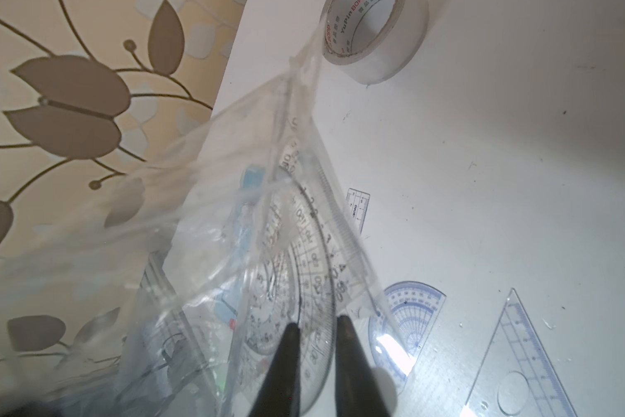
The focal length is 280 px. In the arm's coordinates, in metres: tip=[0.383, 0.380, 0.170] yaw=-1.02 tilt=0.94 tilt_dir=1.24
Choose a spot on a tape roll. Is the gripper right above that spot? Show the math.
Tape roll: at (375, 9)
Going straight down, the gripper lands at: (450, 287)
Offset right in the picture ≈ -0.049 m
Offset up in the picture ≈ 0.257 m
Picture right, in the arm's axes = (cos(yaw), sin(yaw)) = (cos(-1.02), sin(-1.02)) = (0.523, -0.852)
Picture up, in the arm's axes = (-sin(yaw), cos(yaw)) = (0.852, 0.523)
Move = offset right × picture right + offset up × picture up = -0.049 × (0.523, -0.852) + 0.257 × (0.852, 0.523) = (0.193, 0.176) m
Goal = tip + move = (0.383, 0.380) + (0.193, 0.176) = (0.576, 0.556) m
Length of the move = √(0.193² + 0.176²) = 0.261 m
Lined up (within 0.02 m)? 0.261 ≥ 0.02, so no
